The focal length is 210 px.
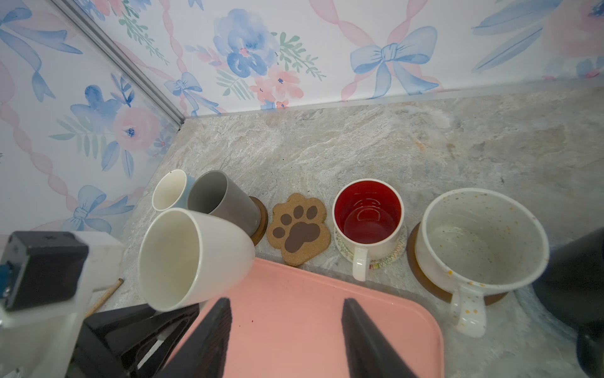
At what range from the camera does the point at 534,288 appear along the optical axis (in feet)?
0.77

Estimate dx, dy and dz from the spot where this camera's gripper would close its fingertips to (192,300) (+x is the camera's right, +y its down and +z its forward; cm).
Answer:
(-7.6, 3.7, 8.3)

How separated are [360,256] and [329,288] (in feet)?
0.30

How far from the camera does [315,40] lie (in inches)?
16.45

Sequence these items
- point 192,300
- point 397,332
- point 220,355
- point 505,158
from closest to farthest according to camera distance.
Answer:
point 220,355 → point 192,300 → point 397,332 → point 505,158

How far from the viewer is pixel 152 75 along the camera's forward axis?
64.5 centimetres

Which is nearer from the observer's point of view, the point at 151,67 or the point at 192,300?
the point at 192,300

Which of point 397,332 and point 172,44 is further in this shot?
point 172,44

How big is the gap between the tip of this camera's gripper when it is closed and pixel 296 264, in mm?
266

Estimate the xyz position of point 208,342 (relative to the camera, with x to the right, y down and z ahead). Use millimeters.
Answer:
(-25, 47, 69)

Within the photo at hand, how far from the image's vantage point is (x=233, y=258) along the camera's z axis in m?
0.21

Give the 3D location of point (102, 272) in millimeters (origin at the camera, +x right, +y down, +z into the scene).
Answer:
(-114, 48, 132)

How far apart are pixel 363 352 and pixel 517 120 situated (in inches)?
17.56

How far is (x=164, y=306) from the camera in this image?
18.1 centimetres

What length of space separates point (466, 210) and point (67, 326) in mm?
355

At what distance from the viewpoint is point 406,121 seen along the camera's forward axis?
0.40 meters

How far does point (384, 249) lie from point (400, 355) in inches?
4.60

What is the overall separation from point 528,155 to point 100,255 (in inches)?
19.49

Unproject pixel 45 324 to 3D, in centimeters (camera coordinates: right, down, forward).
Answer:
(-13.5, 7.1, 11.8)

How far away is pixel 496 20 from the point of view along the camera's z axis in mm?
317

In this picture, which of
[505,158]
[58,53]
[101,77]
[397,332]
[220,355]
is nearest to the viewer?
[220,355]

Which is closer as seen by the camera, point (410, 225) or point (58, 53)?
point (410, 225)

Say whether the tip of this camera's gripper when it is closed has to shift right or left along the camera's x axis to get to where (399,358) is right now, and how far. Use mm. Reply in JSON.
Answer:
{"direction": "right", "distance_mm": 34}

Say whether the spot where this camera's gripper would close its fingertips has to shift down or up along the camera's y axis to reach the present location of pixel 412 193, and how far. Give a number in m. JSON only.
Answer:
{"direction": "up", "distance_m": 0.043}

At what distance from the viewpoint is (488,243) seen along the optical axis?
25.3 cm

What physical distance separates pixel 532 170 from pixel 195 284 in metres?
0.44

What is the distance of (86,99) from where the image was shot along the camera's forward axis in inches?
22.16
